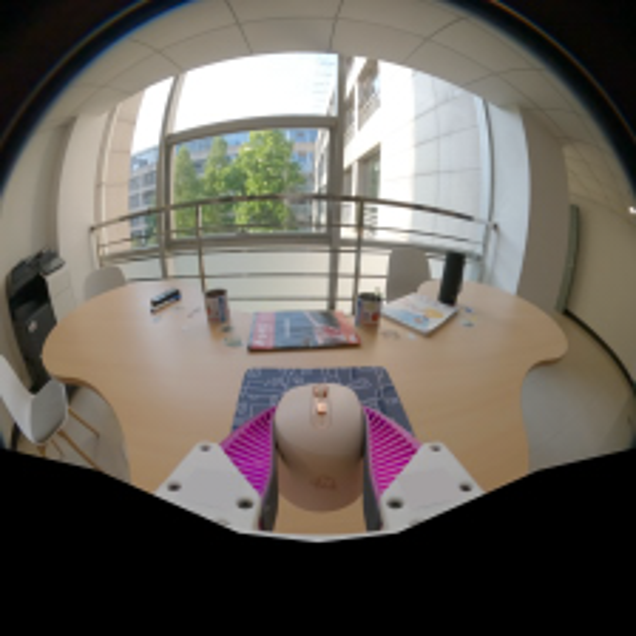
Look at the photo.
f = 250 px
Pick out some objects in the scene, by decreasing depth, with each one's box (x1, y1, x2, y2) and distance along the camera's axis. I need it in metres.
white chair: [386, 247, 432, 301], 1.622 m
black cylindrical bottle: [437, 253, 466, 307], 0.835 m
magazine: [383, 292, 457, 335], 0.788 m
mug: [355, 292, 380, 327], 0.678 m
mug: [204, 290, 230, 324], 0.666 m
magazine: [247, 312, 361, 349], 0.663 m
dark blue mouse pad: [233, 366, 412, 432], 0.475 m

